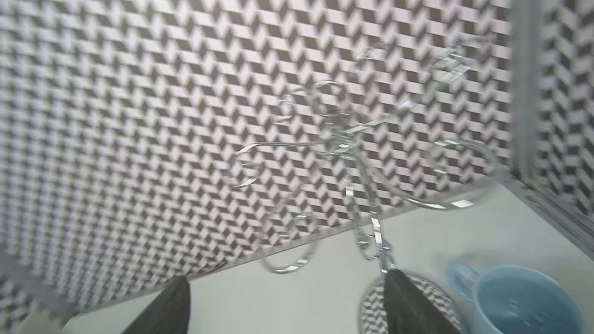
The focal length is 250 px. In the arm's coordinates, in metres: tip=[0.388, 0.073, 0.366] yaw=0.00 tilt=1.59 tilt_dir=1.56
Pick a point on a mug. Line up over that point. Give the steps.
Mug: pixel (523, 313)
Going straight down, the gripper lands: below the picture
Gap right in the picture: about 0.190 m
Gap up in the picture: about 0.131 m
Picture right, in the arm's axes = (cos(yaw), sin(yaw)) = (cos(0.00), sin(0.00)) = (1.000, 0.000)
Picture up, in the arm's axes = (-sin(yaw), cos(yaw)) = (0.000, 1.000)
Move = gap right * picture right + gap up * picture up = 0.190 * (1.000, 0.000) + 0.131 * (0.000, 1.000) = (0.190, 0.131) m
Target = tip + move = (0.388, 0.073) + (0.190, 0.131) = (0.578, 0.204) m
Distance to move = sqrt(0.190^2 + 0.131^2) = 0.231 m
Lined up before the move (within 0.02 m)? 0.231 >= 0.02, so no
